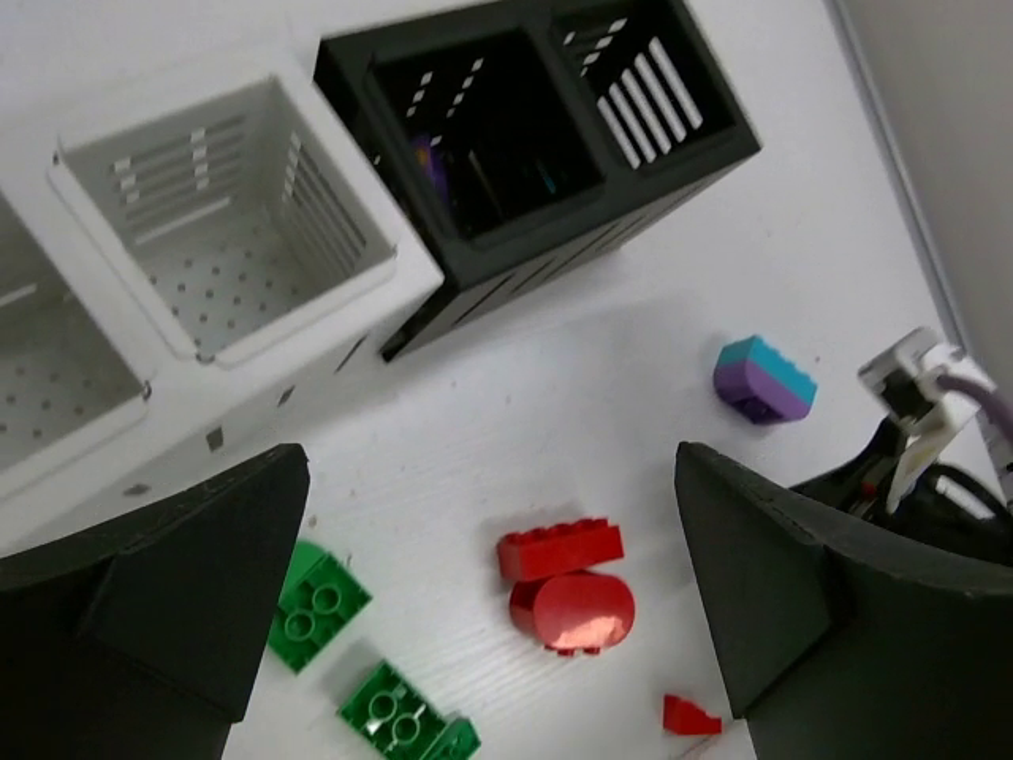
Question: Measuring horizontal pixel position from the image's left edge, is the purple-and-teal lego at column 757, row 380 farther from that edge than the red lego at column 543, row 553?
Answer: Yes.

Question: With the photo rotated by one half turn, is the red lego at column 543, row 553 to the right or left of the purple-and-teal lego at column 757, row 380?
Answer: Right.

